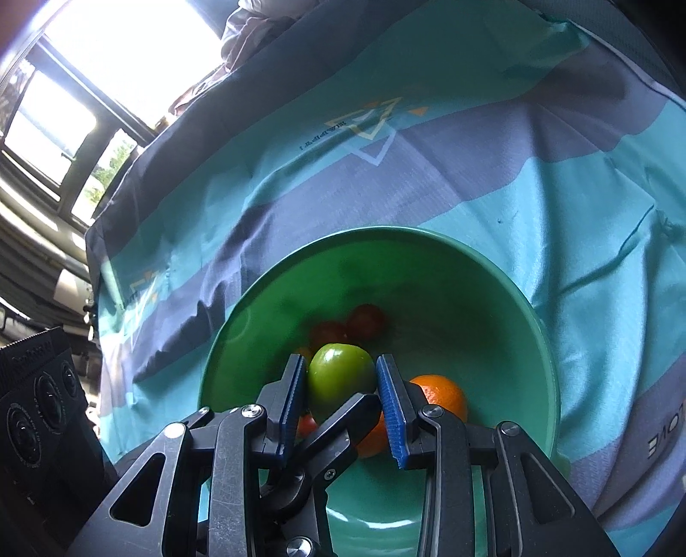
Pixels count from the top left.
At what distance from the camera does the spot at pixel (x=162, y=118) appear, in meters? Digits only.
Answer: 0.833
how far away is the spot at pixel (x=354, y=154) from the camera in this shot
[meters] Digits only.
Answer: 0.318
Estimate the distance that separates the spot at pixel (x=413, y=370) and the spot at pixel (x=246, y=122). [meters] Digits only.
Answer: 0.524
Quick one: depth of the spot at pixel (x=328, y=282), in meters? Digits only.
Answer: 0.191
